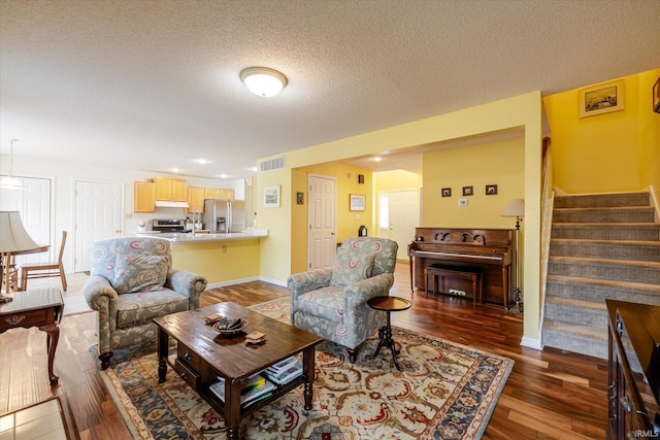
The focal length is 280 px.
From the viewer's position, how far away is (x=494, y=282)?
3.90 metres

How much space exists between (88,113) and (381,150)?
3407 millimetres

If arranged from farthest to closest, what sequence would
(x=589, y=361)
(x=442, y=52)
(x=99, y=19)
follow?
(x=589, y=361)
(x=442, y=52)
(x=99, y=19)

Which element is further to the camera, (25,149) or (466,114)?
(25,149)

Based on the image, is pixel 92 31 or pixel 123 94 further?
pixel 123 94

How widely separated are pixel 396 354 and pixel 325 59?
2.44 meters

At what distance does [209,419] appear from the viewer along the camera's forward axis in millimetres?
1646

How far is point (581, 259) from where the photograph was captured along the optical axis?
2.97 meters

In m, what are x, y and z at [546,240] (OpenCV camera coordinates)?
(2.45, 0.23, 3.16)

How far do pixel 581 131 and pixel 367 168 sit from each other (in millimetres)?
3655

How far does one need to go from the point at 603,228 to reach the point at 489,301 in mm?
1573

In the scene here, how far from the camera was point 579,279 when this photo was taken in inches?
110

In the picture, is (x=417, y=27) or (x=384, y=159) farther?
(x=384, y=159)

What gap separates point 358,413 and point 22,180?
7.21 metres

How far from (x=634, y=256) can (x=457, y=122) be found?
7.45 ft

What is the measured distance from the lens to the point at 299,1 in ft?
4.93

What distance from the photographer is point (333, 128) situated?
143 inches

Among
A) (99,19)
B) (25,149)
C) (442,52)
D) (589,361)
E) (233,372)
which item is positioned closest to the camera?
(233,372)

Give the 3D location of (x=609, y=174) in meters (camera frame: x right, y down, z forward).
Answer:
(4.07, -0.66, 4.05)

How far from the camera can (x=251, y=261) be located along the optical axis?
17.4ft

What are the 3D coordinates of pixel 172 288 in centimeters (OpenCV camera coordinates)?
(-160, 69, 284)

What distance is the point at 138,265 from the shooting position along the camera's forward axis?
2711mm

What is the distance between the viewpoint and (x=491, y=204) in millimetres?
4191
